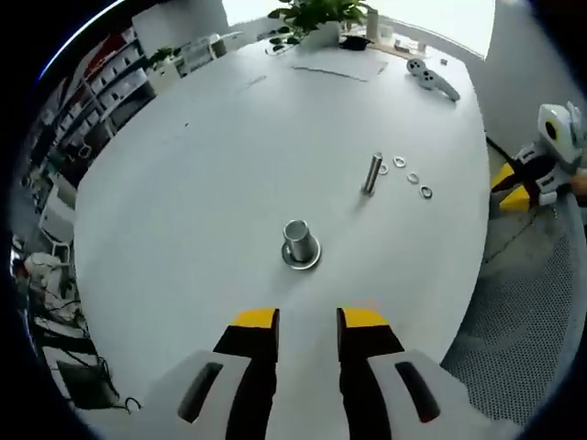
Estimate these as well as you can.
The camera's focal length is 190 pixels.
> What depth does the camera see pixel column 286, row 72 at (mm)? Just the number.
412
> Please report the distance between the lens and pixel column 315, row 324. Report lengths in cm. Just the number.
16.7
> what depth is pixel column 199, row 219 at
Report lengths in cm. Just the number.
22.8
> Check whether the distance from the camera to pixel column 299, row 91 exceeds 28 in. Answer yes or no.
No
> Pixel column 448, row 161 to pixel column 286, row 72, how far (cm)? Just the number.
45.2
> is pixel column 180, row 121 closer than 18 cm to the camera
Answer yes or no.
No
